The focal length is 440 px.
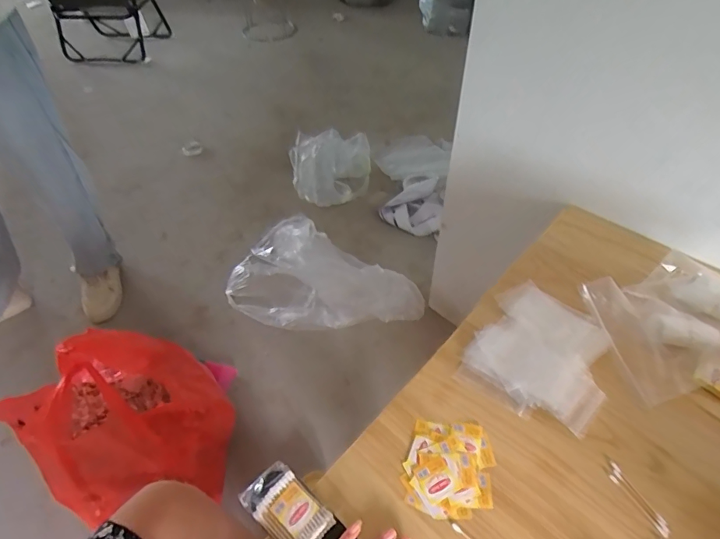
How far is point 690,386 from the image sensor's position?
56.6 centimetres

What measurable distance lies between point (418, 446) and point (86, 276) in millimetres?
1140

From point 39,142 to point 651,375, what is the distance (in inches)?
49.58

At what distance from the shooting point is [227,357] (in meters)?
1.19

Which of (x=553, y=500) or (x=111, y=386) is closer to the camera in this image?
(x=553, y=500)

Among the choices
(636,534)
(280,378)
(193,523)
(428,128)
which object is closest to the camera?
(636,534)

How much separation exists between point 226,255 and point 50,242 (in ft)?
1.64

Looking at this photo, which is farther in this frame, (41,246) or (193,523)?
(41,246)

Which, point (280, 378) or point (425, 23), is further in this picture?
point (425, 23)

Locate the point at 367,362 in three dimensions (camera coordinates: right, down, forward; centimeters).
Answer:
(1.9, 24.4, 116.5)

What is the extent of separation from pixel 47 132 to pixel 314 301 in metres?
0.76

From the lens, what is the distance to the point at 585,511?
489 mm

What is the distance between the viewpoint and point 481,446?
0.54 meters

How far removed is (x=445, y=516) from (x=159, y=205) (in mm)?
1328

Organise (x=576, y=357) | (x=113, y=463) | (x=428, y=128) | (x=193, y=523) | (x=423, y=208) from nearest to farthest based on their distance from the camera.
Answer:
(x=193, y=523), (x=576, y=357), (x=113, y=463), (x=423, y=208), (x=428, y=128)

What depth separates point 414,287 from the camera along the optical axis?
1.21 metres

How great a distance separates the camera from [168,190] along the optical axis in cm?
159.5

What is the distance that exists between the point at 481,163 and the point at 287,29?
6.283 ft

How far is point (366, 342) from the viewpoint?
3.851 feet

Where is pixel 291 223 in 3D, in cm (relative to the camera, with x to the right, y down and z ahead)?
(-19.2, -13.0, 125.0)

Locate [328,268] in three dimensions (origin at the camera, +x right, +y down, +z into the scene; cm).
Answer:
(-8.5, -0.3, 119.1)

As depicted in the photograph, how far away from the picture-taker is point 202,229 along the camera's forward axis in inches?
61.76

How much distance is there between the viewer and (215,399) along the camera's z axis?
88.5cm
